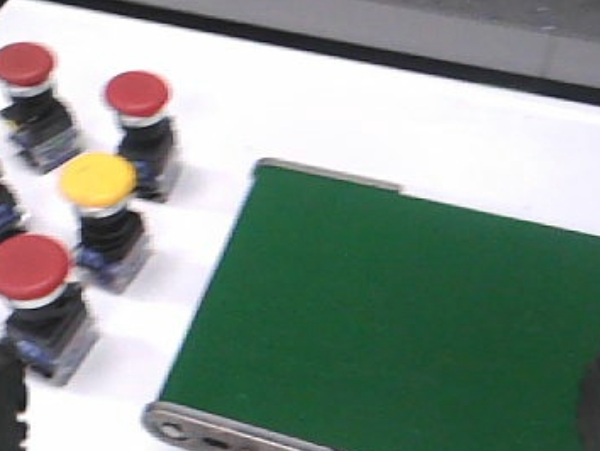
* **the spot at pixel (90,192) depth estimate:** 0.417 m
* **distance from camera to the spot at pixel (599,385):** 0.111 m
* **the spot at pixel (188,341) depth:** 0.367 m
